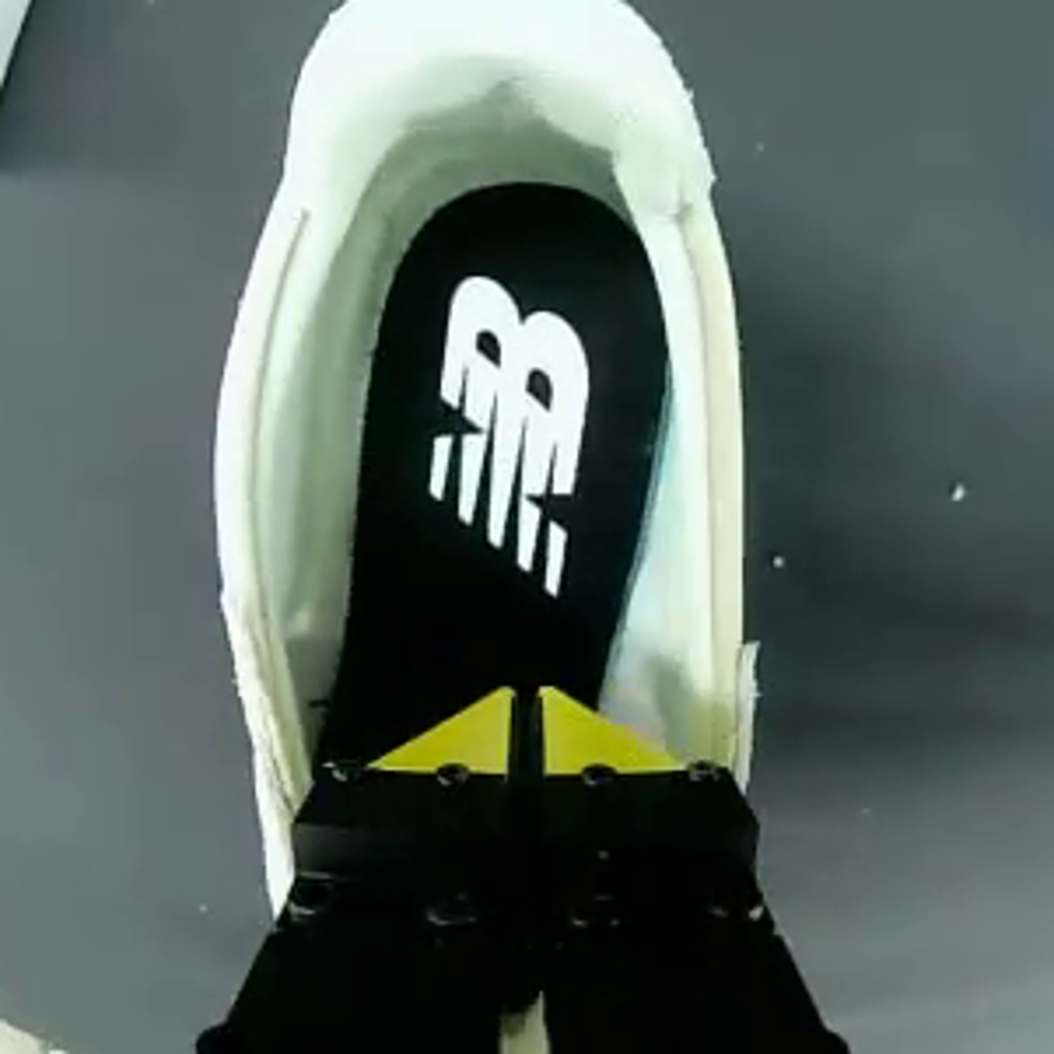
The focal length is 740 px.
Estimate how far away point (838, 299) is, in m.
0.18
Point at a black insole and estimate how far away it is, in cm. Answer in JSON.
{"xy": [519, 330], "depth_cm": 13.1}
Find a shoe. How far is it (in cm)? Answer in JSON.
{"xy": [481, 390], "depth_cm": 13.3}
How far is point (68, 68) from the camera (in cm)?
17.1
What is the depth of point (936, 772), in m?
0.20
